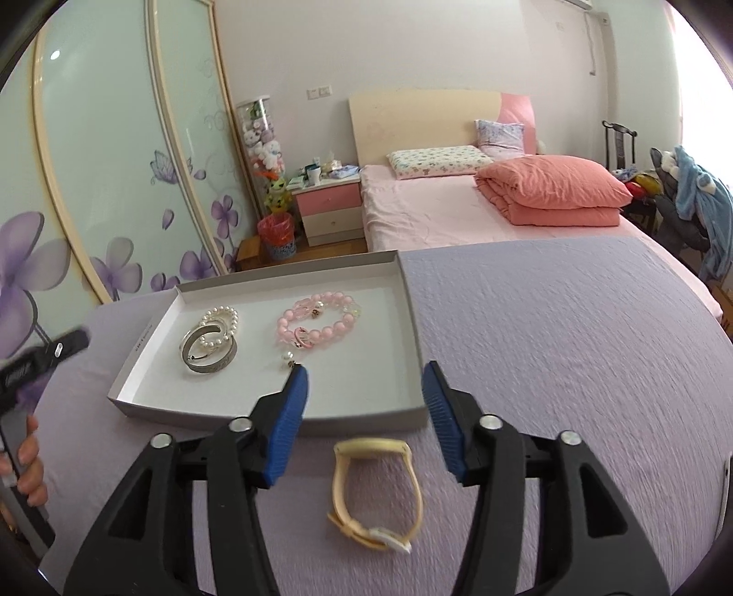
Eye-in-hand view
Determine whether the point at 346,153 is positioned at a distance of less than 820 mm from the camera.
nope
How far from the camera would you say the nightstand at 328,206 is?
1859 mm
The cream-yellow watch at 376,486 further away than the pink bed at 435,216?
nope
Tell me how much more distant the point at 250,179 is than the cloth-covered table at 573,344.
1749 mm
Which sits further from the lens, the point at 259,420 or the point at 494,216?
the point at 494,216
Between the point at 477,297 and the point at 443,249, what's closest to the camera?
the point at 477,297
